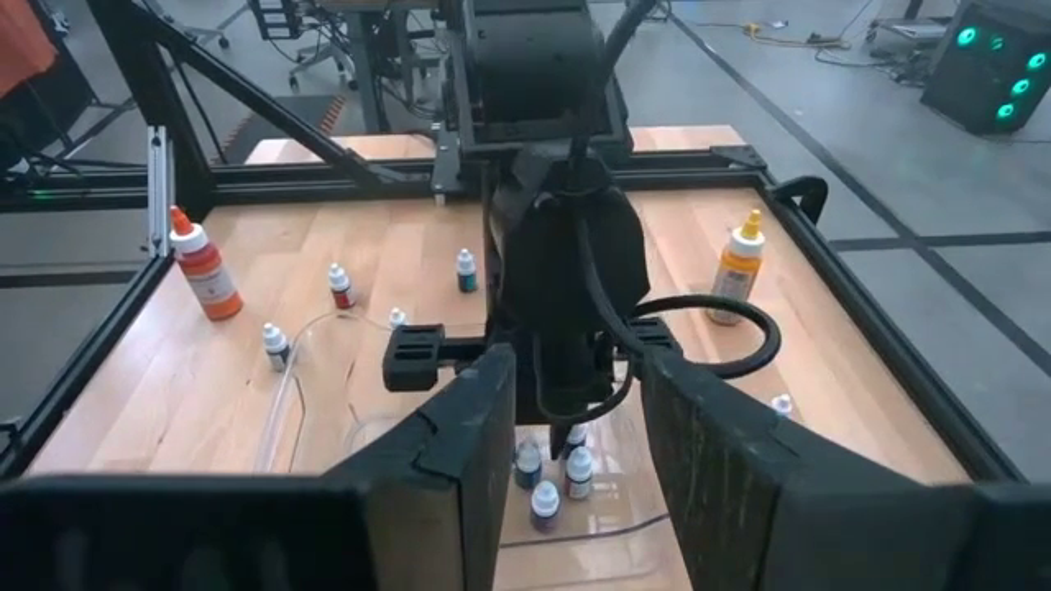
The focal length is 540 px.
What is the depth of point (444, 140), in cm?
76.3
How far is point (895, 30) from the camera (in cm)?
385.3
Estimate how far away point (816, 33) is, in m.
4.30
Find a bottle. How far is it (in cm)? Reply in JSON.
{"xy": [199, 256], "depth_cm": 47.8}
